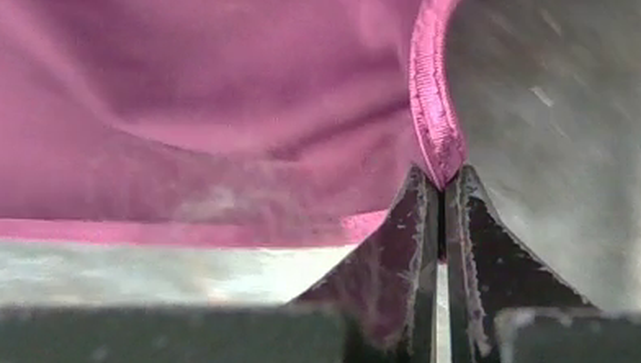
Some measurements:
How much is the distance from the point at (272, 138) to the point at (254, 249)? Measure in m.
0.038 m

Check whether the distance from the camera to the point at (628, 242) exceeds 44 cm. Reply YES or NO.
NO

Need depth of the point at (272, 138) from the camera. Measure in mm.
244 mm

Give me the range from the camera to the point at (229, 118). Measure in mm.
249 mm

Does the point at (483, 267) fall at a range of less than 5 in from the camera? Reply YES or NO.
YES

